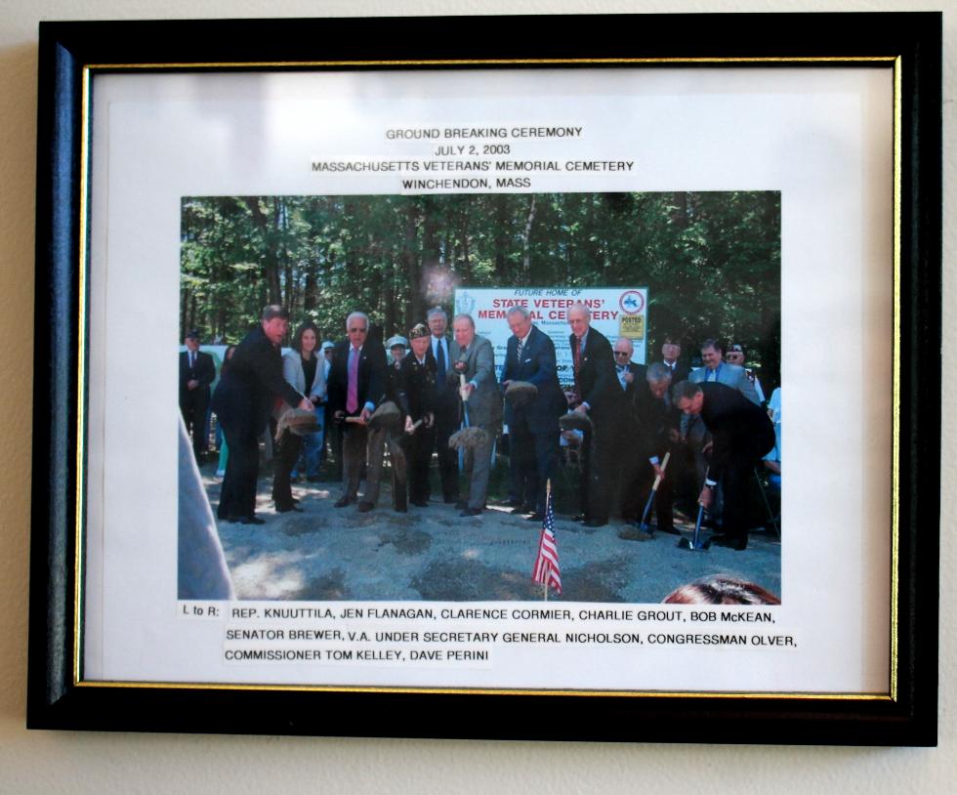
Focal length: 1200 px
Query: How far from the camera would you say the black picture frame at (492, 54) is (cm)? Digits only.
Result: 40.3
Query: If I'm looking through this camera, how far away is the framed photograph at (486, 375) (cm)? Digits only.
Result: 40.6
Query: Estimate depth: the gold inner frame trim at (518, 62). (Unit: cm) Digits only.
Result: 40.3
